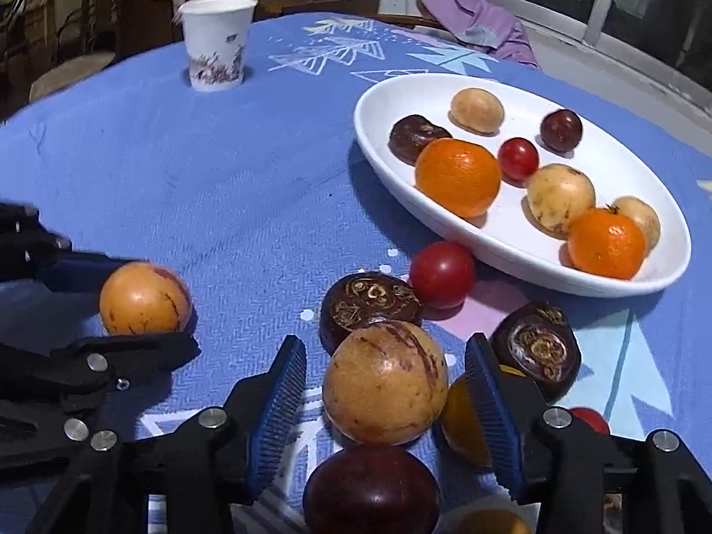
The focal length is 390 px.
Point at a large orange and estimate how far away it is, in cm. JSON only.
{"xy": [455, 174], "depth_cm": 18.9}
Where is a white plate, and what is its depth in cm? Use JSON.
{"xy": [633, 179], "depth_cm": 28.4}
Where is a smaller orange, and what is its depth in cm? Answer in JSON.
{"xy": [605, 245], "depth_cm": 17.7}
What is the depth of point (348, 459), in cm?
9.9
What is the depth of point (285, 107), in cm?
30.7
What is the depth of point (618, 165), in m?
0.298
